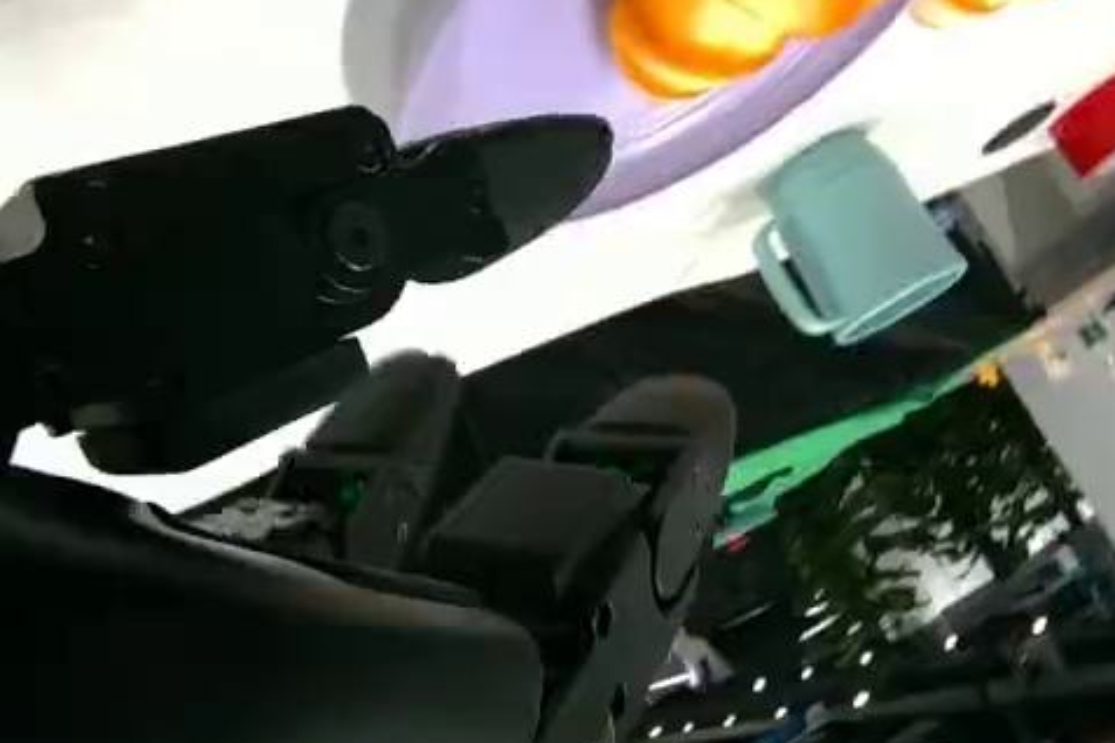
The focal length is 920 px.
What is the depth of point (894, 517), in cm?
432.5
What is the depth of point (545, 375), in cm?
92.0
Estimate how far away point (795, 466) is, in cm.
119.8
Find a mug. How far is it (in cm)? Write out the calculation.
Position in the image: (861, 234)
Opposite edges: (772, 295), (912, 193)
Size in pixels = sqrt((912 - 772)^2 + (295 - 193)^2) = 173 px
Actual size ≈ 9.2 cm
Distance = focal length * actual size / size in pixels = 920 * 9.2 / 173 = 48.9 cm
